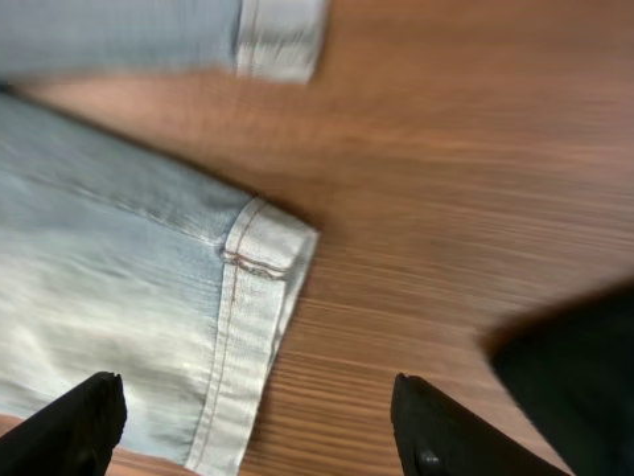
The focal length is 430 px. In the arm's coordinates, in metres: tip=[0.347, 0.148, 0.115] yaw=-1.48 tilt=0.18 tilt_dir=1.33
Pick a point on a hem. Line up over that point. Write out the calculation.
Hem: at (271, 242)
Going straight down, the gripper lands at: (303, 212)
Gap right in the image ≈ -0.016 m
Gap up in the image ≈ -0.018 m
Image right, in the arm's axes = (cos(yaw), sin(yaw)) = (cos(-1.48), sin(-1.48)) = (0.091, -0.996)
Image up, in the arm's axes = (-sin(yaw), cos(yaw)) = (0.996, 0.091)
Move = gap right * image right + gap up * image up = -0.016 * (0.091, -0.996) + (-0.018) * (0.996, 0.091) = (-0.019, 0.014) m
Target = tip + move = (0.347, 0.148) + (-0.019, 0.014) = (0.328, 0.162) m
Length of the move = sqrt((-0.019)^2 + 0.014^2) = 0.024 m
Lined up before the move (within 0.02 m)? 0.024 >= 0.02, so no
